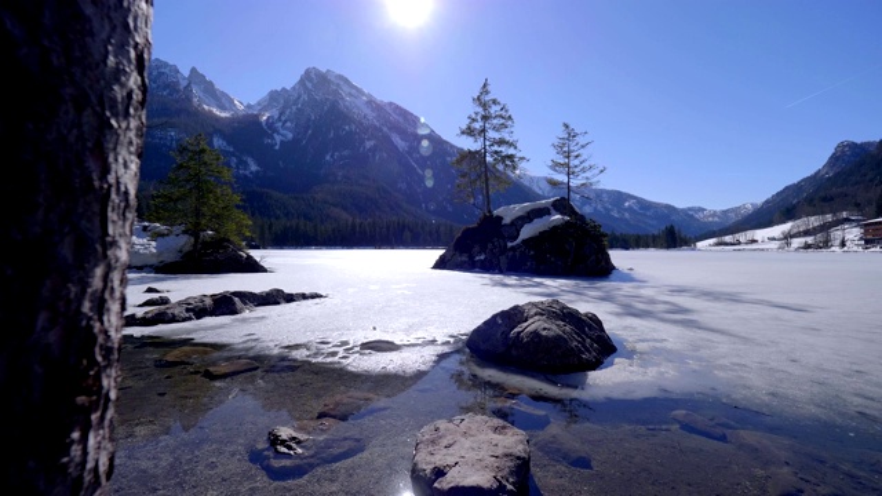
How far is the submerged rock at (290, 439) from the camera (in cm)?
339.6
